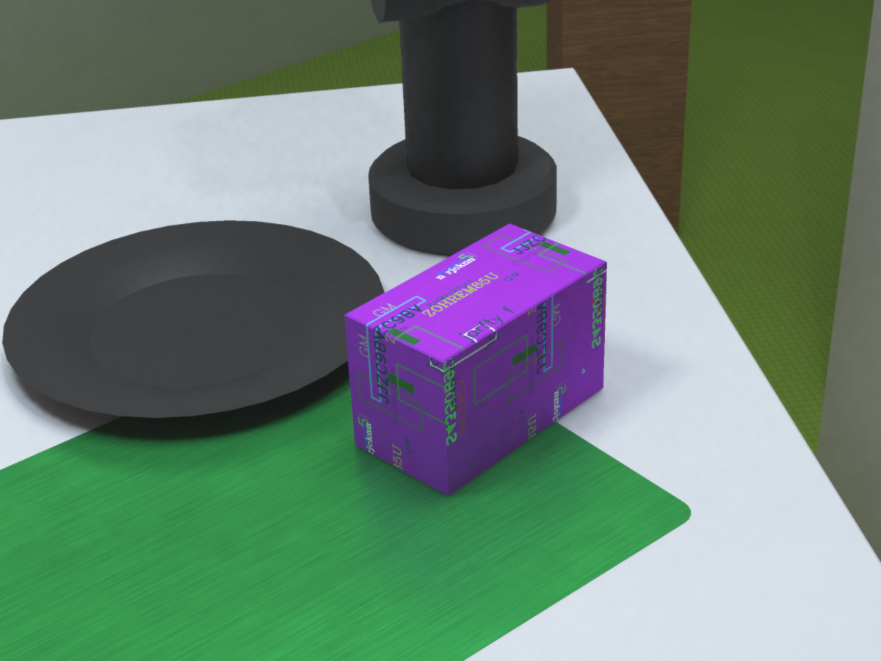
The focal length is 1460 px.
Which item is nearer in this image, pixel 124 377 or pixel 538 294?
pixel 538 294

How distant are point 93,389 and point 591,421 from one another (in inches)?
10.14

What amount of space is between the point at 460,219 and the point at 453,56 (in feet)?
0.32

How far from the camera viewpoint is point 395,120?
106.7 centimetres

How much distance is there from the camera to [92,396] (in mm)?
747

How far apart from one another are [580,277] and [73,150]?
480 mm

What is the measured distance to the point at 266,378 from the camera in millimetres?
762

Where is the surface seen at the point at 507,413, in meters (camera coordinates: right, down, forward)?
(0.032, 0.040, 0.702)

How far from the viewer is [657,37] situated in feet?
8.26

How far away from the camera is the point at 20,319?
0.81 meters

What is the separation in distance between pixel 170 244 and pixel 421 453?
27.4 centimetres

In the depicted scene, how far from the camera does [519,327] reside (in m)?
0.68

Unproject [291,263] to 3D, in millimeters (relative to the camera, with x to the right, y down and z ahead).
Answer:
(-89, -40, 867)

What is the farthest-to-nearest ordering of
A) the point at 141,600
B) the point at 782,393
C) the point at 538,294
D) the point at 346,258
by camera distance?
the point at 782,393, the point at 346,258, the point at 538,294, the point at 141,600

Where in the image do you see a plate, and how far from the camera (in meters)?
[189,319], 0.829 meters

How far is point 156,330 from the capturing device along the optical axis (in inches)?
32.24

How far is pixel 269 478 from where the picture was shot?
0.71m

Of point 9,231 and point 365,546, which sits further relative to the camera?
point 9,231
